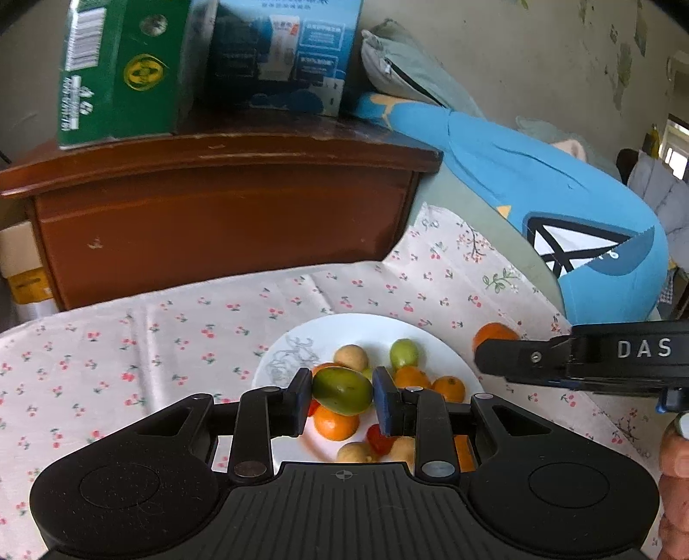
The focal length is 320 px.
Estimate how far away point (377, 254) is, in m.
0.446
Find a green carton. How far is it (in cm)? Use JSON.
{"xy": [132, 70], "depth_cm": 16.3}
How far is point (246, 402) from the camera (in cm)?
9.2
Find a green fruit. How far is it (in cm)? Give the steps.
Pixel: (403, 353)
Edge pixels: (390, 357), (418, 350)
Span in pixels = √((418 − 390)² + (357 − 350)²) = 29 px
Actual span ≈ 2.6 cm
Distance from the camera = focal length × actual span ÷ span in pixels = 320 × 2.6 ÷ 29 = 28.7 cm
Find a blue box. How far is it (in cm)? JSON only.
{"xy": [276, 55], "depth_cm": 39.4}
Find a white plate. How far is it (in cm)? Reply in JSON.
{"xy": [312, 343], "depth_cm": 29.3}
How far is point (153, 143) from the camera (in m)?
0.209
